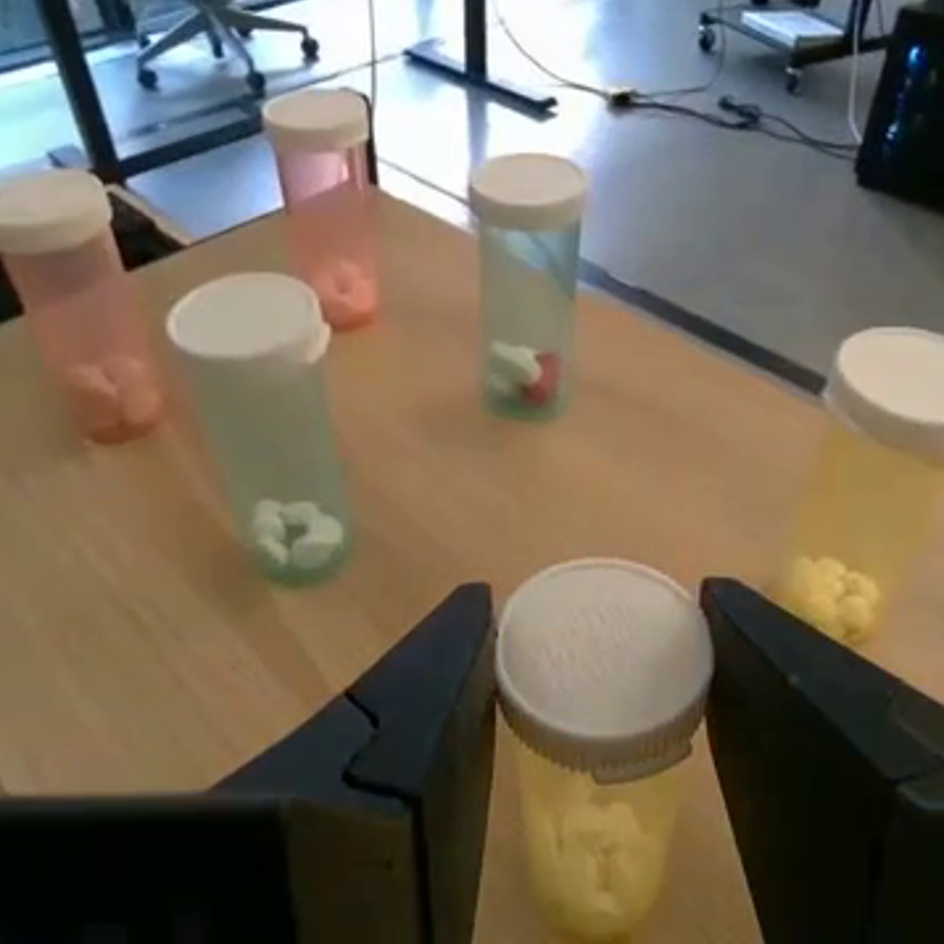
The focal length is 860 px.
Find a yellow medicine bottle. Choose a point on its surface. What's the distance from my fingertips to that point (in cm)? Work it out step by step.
Where the fingertips would meet: pixel (605, 615), depth ≈ 10.9 cm
Yellow medicine bottle: pixel (602, 649), depth ≈ 9.7 cm
Forward = object depth − fingertip depth = 9.7 − 10.9 = -1.2 cm
Right of the fingertips ≈ -0.1 cm
Down from the fingertips ≈ 0.2 cm
Straight-line distance = √(forward² + right² + down²) = √((-1.2)² + (-0.1)² + 0.2²) = 1.2 cm
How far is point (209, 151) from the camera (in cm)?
268.5
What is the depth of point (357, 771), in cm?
6.1
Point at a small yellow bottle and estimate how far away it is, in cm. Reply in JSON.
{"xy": [913, 399], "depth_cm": 13.5}
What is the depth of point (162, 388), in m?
0.23
